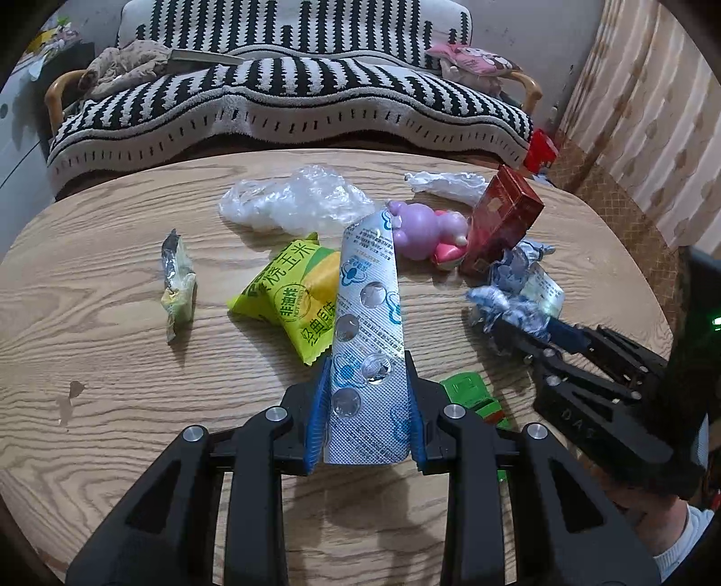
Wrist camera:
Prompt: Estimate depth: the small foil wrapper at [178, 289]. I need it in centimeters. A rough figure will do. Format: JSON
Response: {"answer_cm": 16}

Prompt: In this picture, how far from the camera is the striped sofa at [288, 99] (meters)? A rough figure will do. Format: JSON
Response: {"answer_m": 0.53}

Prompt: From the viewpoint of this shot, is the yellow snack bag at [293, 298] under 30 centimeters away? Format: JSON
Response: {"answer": true}

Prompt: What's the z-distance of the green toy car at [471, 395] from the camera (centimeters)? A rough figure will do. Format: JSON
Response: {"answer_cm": 16}

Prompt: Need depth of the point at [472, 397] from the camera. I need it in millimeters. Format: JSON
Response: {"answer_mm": 155}

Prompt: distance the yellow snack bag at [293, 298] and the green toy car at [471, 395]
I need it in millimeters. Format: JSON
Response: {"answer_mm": 121}

